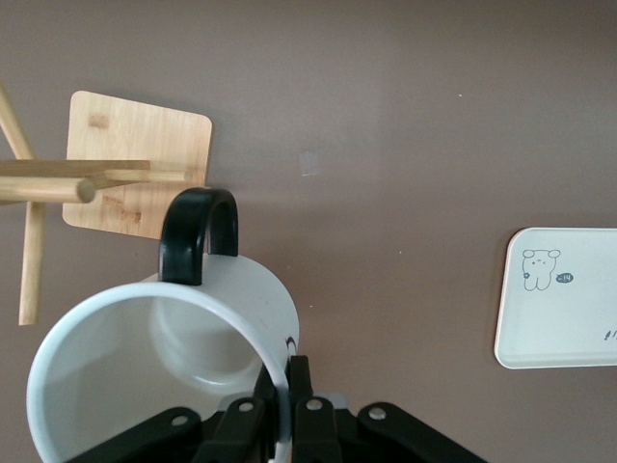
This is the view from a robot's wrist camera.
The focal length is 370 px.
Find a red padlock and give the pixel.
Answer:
I'd need a view that shows the red padlock, and this one doesn't.
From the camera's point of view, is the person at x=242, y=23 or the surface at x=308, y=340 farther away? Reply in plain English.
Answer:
No person in view, so I can't say.
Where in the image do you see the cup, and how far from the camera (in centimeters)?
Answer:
x=126, y=358, 17.3 cm
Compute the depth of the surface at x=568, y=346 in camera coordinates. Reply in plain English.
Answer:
Estimated at 57.7 cm.
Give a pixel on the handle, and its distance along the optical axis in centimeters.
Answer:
x=198, y=232, 13.7 cm
